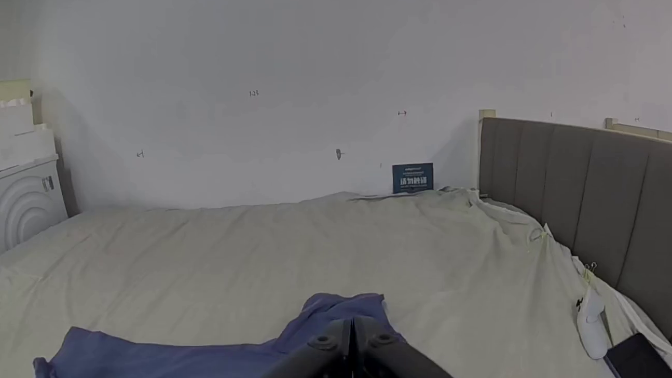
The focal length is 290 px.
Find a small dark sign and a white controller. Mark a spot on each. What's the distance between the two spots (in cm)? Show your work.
Small dark sign: pixel (406, 176), depth ≈ 124.2 cm
White controller: pixel (593, 334), depth ≈ 32.2 cm
Gap in the image plane ≈ 32.4 cm
Depth gap = 124.2 - 32.2 = 92.0 cm
Straight-line distance = √(gap in the image plane² + depth gap²) = √(32.4² + 92.0²) = 97.5 cm
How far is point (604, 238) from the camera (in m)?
0.44
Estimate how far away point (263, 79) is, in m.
1.12
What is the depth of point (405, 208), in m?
0.99
